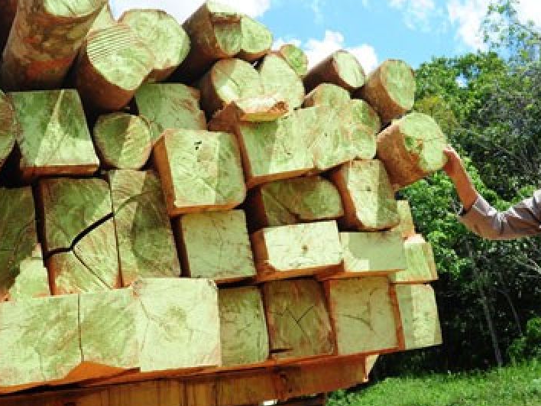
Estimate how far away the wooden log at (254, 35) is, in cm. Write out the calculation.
Endpoints: (248, 16), (248, 61)
Actual span: about 21.2 cm
Apparent span = 61 - 16 = 45 px
Focal length: about 720 px
Distance from the camera = focal length * actual span / apparent span = 720 * 21.2 / 45 = 339.2 cm
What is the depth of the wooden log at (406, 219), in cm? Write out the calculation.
Endpoints: (400, 199), (408, 237)
Actual span: about 19.7 cm
Apparent span = sqrt((408 - 400)^2 + (237 - 199)^2) = 39 px
Distance from the camera = focal length * actual span / apparent span = 720 * 19.7 / 39 = 363.7 cm
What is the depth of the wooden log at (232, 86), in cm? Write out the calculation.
Endpoints: (201, 100), (261, 77)
Actual span: about 28.8 cm
Apparent span = sqrt((261 - 201)^2 + (100 - 77)^2) = 64 px
Distance from the camera = focal length * actual span / apparent span = 720 * 28.8 / 64 = 324.0 cm
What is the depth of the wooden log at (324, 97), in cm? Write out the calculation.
Endpoints: (305, 97), (351, 98)
Actual span: about 21.4 cm
Apparent span = sqrt((351 - 305)^2 + (98 - 97)^2) = 46 px
Distance from the camera = focal length * actual span / apparent span = 720 * 21.4 / 46 = 335.0 cm
